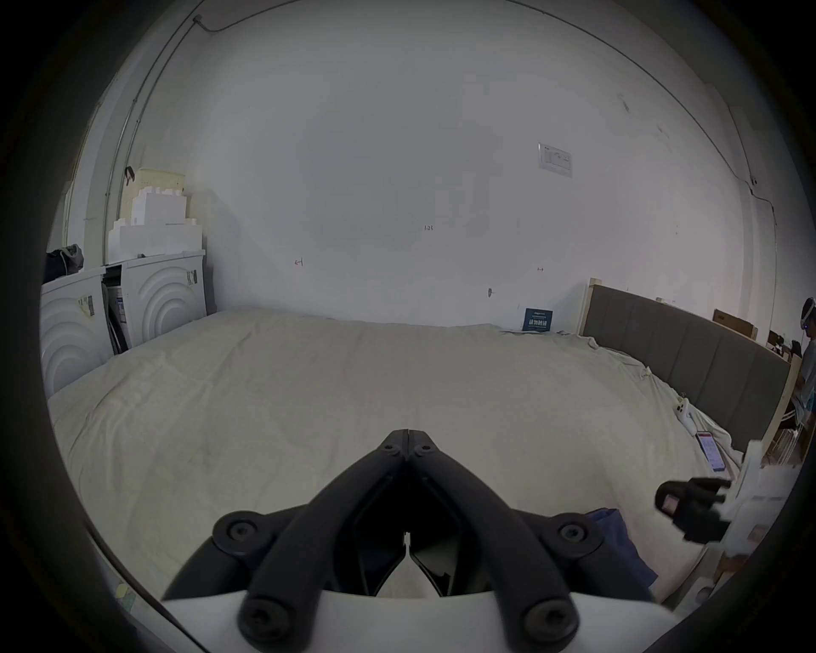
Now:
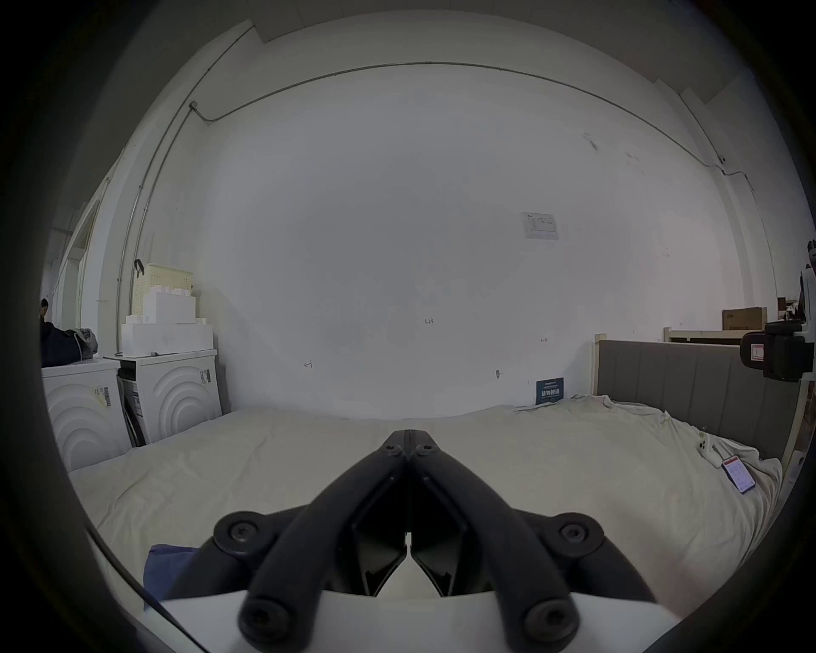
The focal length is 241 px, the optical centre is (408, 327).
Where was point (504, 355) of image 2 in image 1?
[498, 274]
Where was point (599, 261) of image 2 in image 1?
[607, 210]
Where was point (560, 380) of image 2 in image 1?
[549, 313]
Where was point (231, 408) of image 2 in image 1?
[216, 309]
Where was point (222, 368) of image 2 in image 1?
[209, 269]
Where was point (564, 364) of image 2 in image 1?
[555, 298]
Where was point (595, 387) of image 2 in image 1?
[582, 326]
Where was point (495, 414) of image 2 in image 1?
[482, 330]
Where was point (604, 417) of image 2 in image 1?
[589, 355]
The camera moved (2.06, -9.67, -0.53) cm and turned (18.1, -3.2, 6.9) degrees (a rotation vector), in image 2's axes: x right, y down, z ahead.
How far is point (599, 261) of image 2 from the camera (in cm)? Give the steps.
Match in image 1: (607, 210)
Lens distortion: too large to triangulate
Estimated depth ≈ 112.5 cm
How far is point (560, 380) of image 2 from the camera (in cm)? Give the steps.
Match in image 1: (549, 313)
Lens distortion: too large to triangulate
Estimated depth ≈ 112.8 cm
